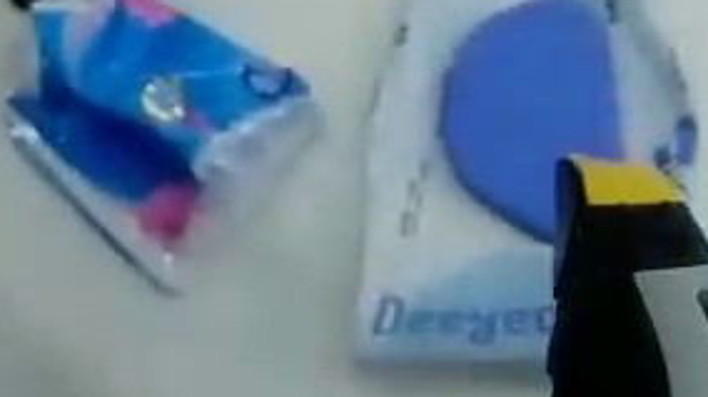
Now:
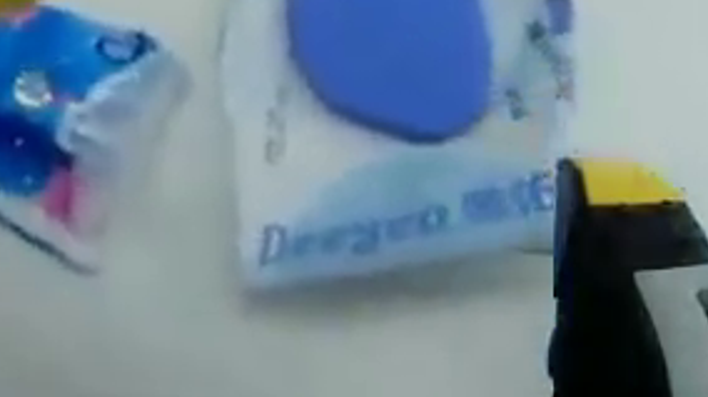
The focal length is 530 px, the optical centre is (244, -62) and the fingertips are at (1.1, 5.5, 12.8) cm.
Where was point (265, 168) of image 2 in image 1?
[397, 239]
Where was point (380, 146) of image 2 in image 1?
[510, 238]
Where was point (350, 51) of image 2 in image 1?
[496, 138]
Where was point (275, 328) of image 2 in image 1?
out of view
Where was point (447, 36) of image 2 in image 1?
[589, 144]
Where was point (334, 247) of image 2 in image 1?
[450, 330]
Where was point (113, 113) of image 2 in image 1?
[249, 148]
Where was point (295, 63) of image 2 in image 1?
[442, 140]
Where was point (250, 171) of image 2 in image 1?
[381, 238]
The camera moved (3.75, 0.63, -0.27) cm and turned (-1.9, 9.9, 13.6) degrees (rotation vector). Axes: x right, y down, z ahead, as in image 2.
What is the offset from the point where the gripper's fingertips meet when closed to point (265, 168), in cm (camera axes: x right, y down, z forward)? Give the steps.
Same point in image 1: (397, 239)
Lens distortion: too large to triangulate
Depth by eye ~ 16.0 cm
Right of the camera ~ 0.7 cm
Down from the camera ~ 7.4 cm
From the fingertips = (right, down, depth) - fingertips = (0.7, 7.4, 16.0) - (1.1, 5.5, 12.8) = (-0.4, 1.9, 3.2) cm
Between the fingers? no
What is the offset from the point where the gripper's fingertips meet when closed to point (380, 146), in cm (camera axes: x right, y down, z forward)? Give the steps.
Same point in image 1: (510, 238)
Lens distortion: too large to triangulate
Depth by eye ~ 16.0 cm
Right of the camera ~ 4.4 cm
Down from the camera ~ 6.8 cm
From the fingertips = (right, down, depth) - fingertips = (4.4, 6.8, 16.0) - (1.1, 5.5, 12.8) = (3.3, 1.3, 3.2) cm
Between the fingers? no
